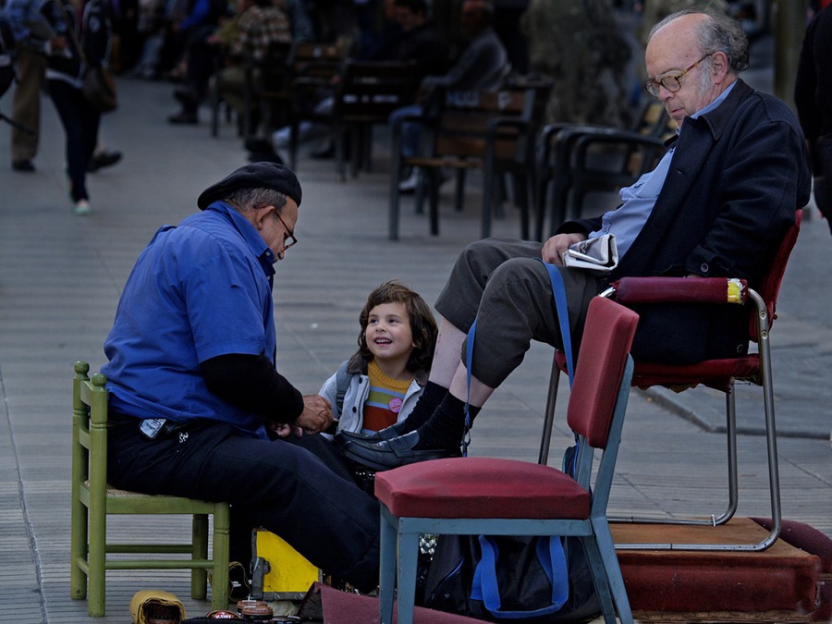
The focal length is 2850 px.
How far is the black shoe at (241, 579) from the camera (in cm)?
777.7
